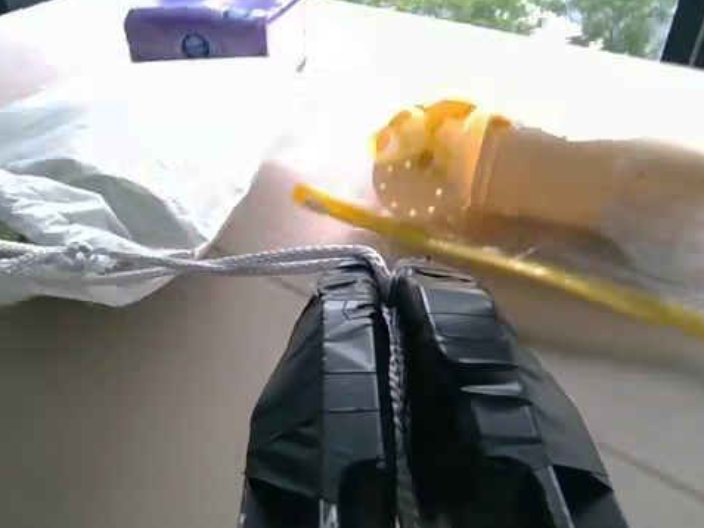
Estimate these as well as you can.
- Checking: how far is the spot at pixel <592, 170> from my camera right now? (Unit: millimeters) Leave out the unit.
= 265
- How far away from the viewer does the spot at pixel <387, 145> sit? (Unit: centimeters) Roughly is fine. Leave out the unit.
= 30
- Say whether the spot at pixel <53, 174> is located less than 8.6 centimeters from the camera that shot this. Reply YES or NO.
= NO
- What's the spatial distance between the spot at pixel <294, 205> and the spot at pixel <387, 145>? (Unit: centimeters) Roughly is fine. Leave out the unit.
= 7
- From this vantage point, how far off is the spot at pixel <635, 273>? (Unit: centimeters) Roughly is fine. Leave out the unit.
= 27
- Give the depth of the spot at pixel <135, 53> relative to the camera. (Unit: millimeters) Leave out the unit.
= 403
